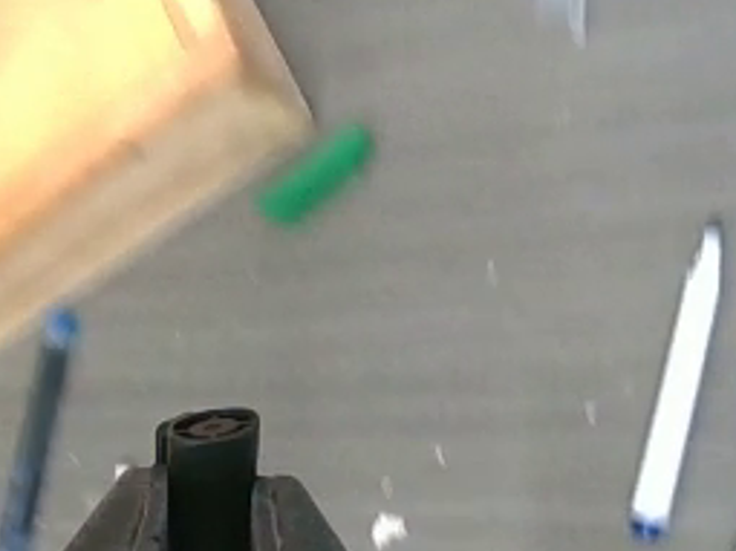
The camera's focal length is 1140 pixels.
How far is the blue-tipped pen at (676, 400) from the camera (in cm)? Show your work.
Actual size ≈ 8.6 cm
Edge pixels: (644, 537), (718, 226)
Size in the image = √((718 - 644)² + (537 - 226)²) = 320 px
Depth = focal length · actual size / size in the image = 1140 · 8.6 / 320 = 30.6 cm
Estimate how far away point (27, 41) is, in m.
0.435
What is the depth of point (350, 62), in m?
0.372
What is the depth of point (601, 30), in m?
0.334
